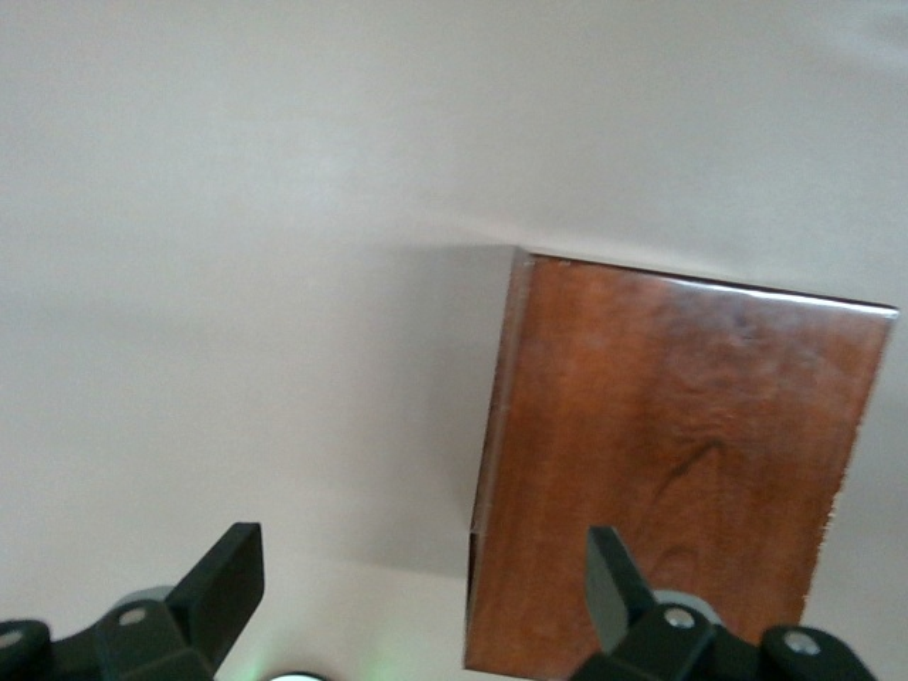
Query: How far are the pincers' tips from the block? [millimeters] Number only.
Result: 291
